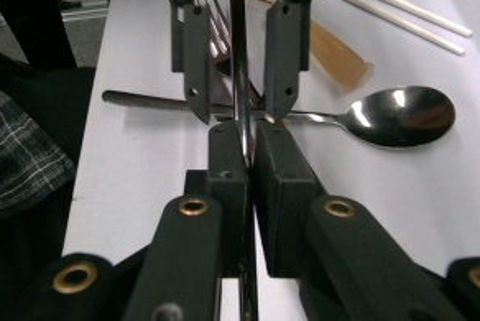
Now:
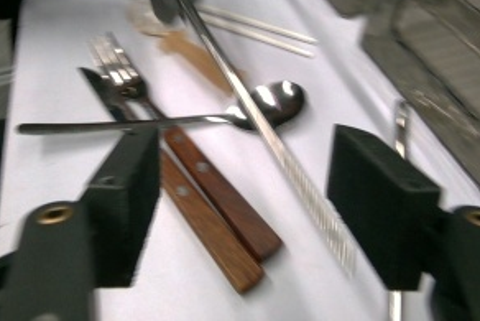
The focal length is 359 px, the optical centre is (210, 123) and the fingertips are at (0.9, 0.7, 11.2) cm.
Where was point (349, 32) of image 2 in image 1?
out of view
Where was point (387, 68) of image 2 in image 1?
out of view
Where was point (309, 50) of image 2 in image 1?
[460, 44]
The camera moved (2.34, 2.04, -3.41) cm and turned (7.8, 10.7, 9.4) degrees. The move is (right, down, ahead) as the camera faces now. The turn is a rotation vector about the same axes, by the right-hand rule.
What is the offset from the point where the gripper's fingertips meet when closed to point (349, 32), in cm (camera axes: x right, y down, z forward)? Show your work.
Match in image 1: out of view, so can't triangulate
Depth ≈ 28.4 cm
Right of the camera = (x − centre x) × depth ÷ focal length = (349 − 210) × 28.4 ÷ 359 = 11.0 cm
Down from the camera = (y − centre y) × depth ÷ focal length = (32 − 123) × 28.4 ÷ 359 = -7.2 cm
Offset = (right, down, depth) − fingertips = (11.0, -7.2, 28.4) − (0.9, 0.7, 11.2) = (10.1, -7.9, 17.2) cm
Is that point where the fingertips would close? no
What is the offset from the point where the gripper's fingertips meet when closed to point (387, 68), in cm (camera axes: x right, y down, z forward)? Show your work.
Match in image 1: out of view, so can't triangulate
Depth ≈ 24.4 cm
Right of the camera = (x − centre x) × depth ÷ focal length = (387 − 210) × 24.4 ÷ 359 = 12.0 cm
Down from the camera = (y − centre y) × depth ÷ focal length = (68 − 123) × 24.4 ÷ 359 = -3.7 cm
Offset = (right, down, depth) − fingertips = (12.0, -3.7, 24.4) − (0.9, 0.7, 11.2) = (11.1, -4.4, 13.2) cm
Is that point where the fingertips would close? no
